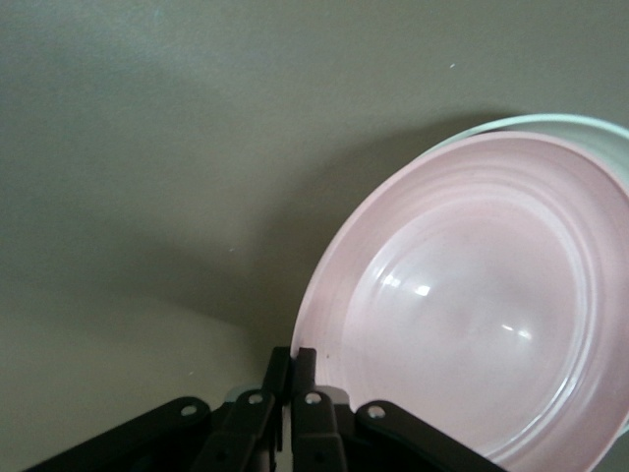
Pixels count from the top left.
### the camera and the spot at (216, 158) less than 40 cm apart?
yes

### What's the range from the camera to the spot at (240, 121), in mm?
184 mm or so.

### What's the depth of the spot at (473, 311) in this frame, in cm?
That's 19.5 cm.

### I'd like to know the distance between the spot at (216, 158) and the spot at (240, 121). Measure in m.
The distance is about 0.022 m.

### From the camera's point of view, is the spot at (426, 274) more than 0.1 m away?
yes

